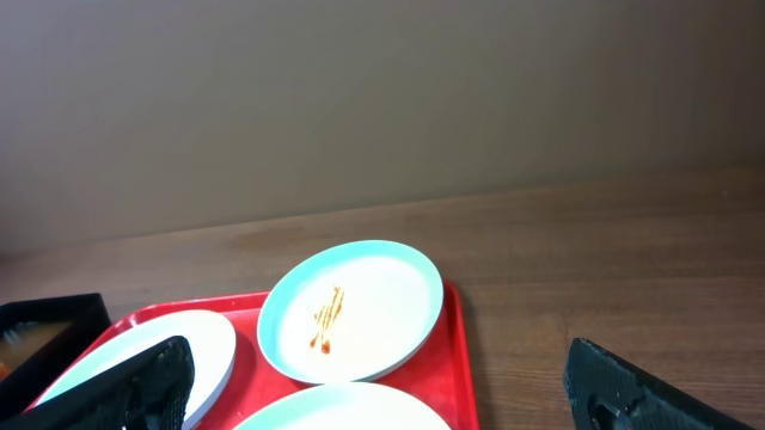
### How far is the fingertip position from the tray at pixel (432, 376)? (Unit: millimetres)
243

### gripper has to go left to reach the plate at pixel (352, 308)? Answer yes or no.
Yes.

### how far ahead along the gripper direction is the plate at pixel (352, 308)
(Unit: millimetres)
251

